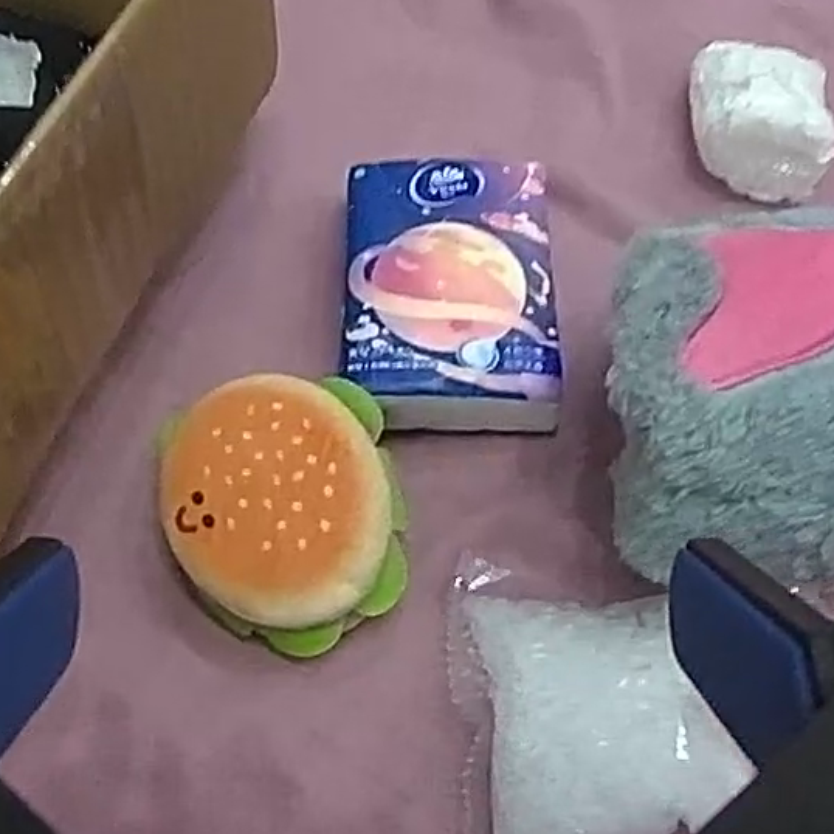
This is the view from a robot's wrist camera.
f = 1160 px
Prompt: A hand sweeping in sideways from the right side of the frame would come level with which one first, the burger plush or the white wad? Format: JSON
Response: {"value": "the white wad"}

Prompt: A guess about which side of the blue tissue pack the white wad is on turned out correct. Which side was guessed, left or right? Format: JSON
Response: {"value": "right"}

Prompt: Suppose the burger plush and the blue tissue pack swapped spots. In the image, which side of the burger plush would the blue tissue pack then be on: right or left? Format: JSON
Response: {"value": "left"}

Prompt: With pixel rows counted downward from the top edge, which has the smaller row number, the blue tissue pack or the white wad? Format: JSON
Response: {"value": "the white wad"}

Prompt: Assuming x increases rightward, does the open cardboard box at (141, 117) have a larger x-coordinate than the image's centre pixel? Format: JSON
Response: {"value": "no"}

